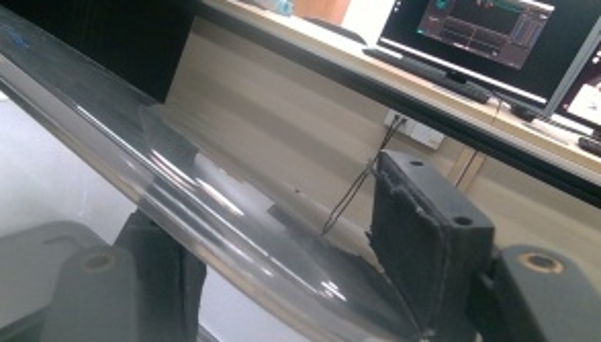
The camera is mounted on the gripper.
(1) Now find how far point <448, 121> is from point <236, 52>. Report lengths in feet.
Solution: 2.8
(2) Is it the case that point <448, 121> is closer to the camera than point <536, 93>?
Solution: yes
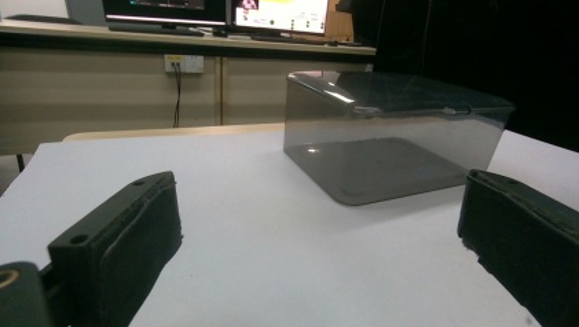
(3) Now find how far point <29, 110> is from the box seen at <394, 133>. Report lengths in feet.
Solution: 4.9
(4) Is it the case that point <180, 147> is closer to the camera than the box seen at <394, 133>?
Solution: no
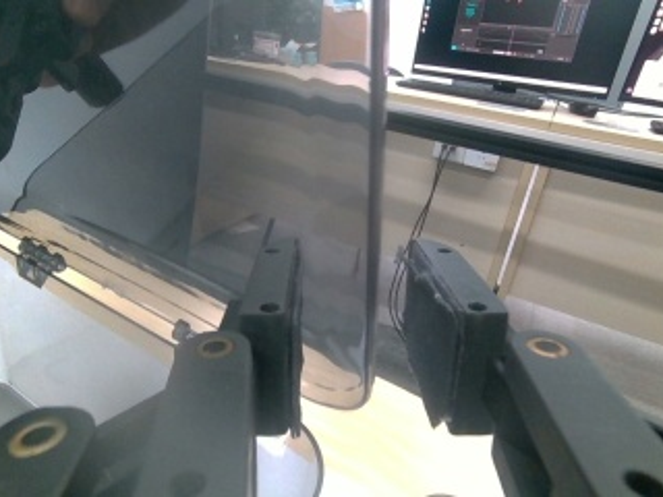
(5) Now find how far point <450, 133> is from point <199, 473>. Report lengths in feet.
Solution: 3.0
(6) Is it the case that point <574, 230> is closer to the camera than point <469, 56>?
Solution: yes
